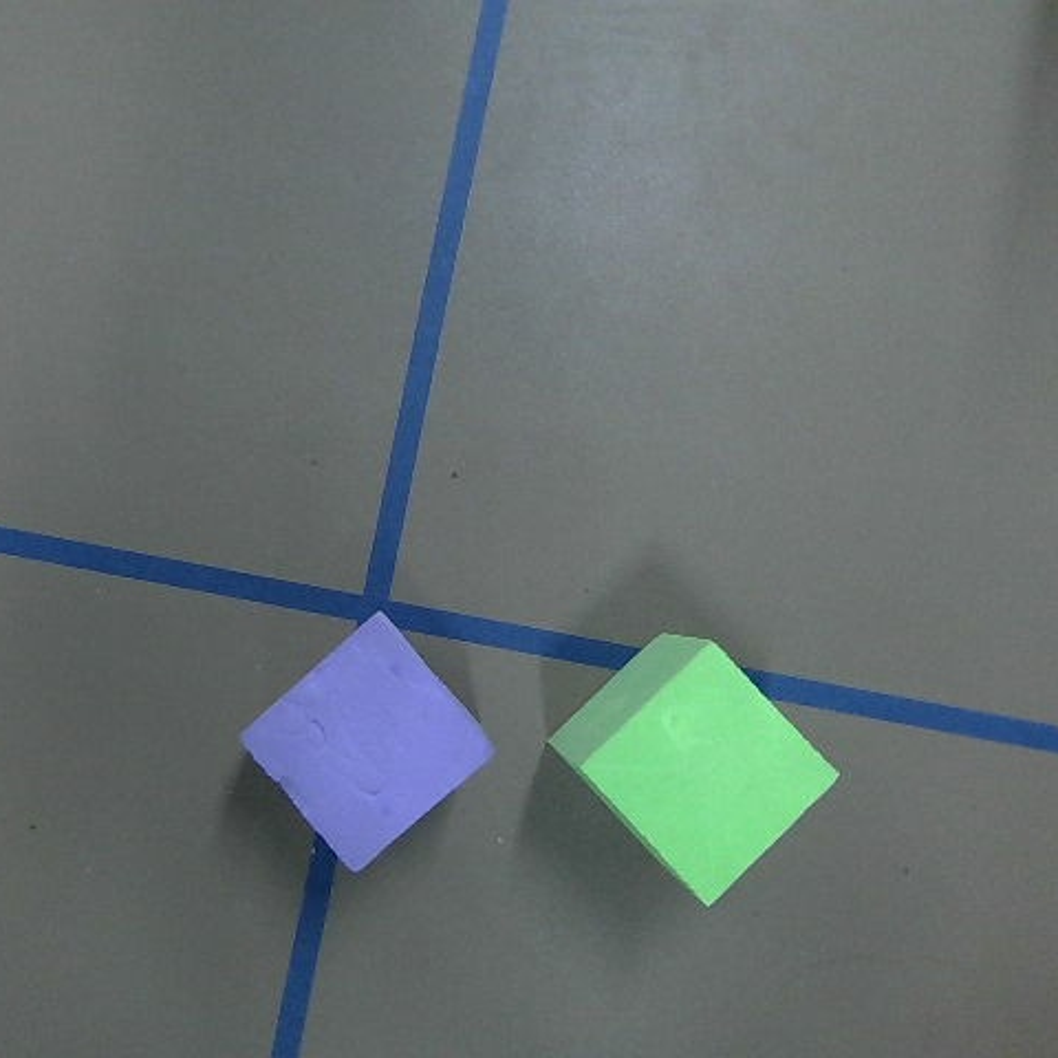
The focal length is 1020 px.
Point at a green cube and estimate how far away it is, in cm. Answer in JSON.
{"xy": [699, 765], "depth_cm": 32.5}
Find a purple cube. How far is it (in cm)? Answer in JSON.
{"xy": [366, 743], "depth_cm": 32.7}
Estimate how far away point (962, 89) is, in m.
0.401
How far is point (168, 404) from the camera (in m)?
0.393
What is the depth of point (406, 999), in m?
0.379
